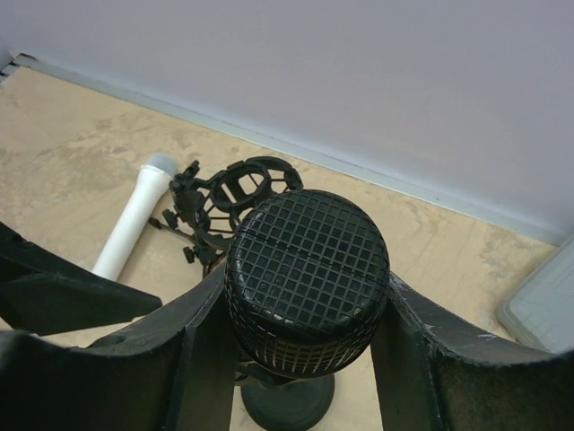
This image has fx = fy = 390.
The camera sees the spot at pixel <104, 366> at a depth of 0.048 m.
How much farther the spot at pixel <282, 140> is than the spot at pixel <273, 68> from the camera: 0.102 m.
Measured point to point, the spot at pixel <226, 293> and the spot at pixel <104, 366> are 0.056 m apart.
The distance between the camera and the spot at pixel <319, 323> comes out to 0.090 m.
Seen from the camera, the spot at pixel <508, 307> lies at a depth of 0.462 m.
